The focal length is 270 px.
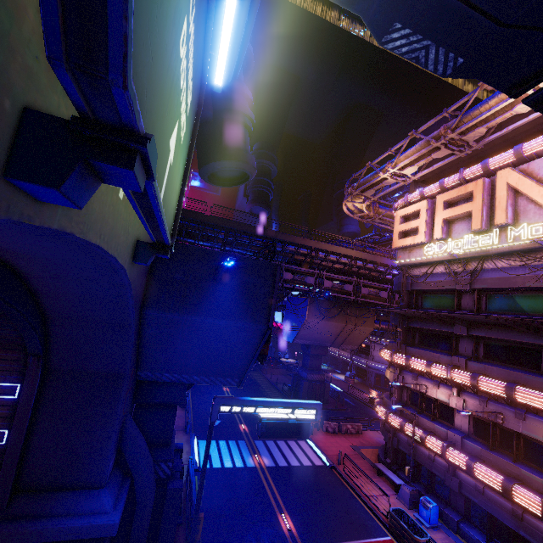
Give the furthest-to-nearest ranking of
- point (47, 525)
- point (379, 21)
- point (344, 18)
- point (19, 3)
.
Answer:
1. point (344, 18)
2. point (47, 525)
3. point (379, 21)
4. point (19, 3)

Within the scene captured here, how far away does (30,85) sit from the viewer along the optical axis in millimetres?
1997

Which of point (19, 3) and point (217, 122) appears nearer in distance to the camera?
point (19, 3)

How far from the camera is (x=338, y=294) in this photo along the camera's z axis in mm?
31188

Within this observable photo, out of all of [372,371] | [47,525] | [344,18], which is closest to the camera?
[47,525]

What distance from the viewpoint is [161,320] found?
1033 cm

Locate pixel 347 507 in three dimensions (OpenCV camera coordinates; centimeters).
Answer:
(481, 1497, 1720)

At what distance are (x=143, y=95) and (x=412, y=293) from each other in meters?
24.6

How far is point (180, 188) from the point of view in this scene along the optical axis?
8391mm

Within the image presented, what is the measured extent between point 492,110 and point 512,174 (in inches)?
144

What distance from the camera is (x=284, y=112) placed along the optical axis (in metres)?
69.9

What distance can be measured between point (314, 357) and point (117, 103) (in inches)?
1520

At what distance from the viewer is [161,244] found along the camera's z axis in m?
6.82

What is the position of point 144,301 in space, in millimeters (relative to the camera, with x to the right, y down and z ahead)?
(-4657, 1106, 9969)

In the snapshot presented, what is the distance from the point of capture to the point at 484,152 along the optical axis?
21.7 m

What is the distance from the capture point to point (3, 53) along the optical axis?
1704 millimetres

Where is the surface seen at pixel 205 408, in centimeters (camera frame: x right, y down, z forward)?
(-710, 1479, 2931)

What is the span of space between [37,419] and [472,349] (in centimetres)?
2248

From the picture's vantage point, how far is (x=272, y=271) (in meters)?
11.6

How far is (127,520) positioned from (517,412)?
19266 mm

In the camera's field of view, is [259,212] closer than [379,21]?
No

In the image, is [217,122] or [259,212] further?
[259,212]

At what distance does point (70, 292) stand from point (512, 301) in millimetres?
21779
